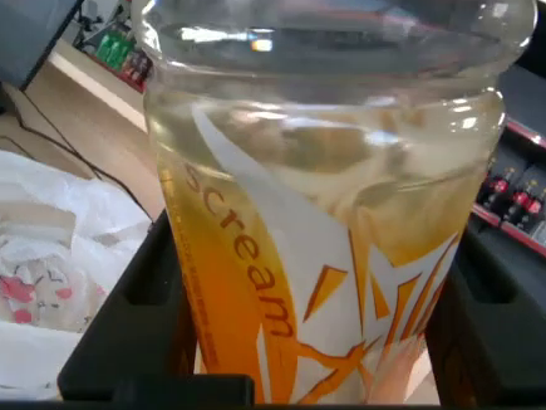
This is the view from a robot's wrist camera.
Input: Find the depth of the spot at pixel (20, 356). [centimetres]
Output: 30.5
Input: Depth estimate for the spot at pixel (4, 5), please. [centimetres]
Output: 60.1
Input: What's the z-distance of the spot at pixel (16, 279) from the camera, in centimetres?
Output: 41.5
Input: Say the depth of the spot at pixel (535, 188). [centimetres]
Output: 198.1
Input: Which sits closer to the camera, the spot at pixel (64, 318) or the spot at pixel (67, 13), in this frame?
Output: spot at pixel (64, 318)
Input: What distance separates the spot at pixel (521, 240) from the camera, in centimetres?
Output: 189.2
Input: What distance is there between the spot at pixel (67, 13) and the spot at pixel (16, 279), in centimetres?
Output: 41.4
